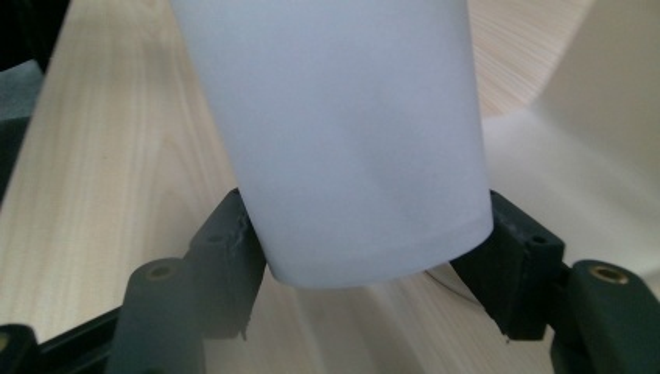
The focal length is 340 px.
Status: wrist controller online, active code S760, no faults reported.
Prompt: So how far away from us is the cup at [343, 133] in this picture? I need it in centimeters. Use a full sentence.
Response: The distance between the camera and the cup at [343, 133] comes out to 5.3 centimetres.

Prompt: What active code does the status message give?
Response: S760

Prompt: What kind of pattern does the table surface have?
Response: Light wood grain

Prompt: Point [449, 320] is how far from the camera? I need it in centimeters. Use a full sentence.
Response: The estimated depth of point [449, 320] from the camera is 12.2 centimetres.

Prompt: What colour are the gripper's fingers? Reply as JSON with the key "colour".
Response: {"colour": "black"}

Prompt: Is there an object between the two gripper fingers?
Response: Yes, there is.

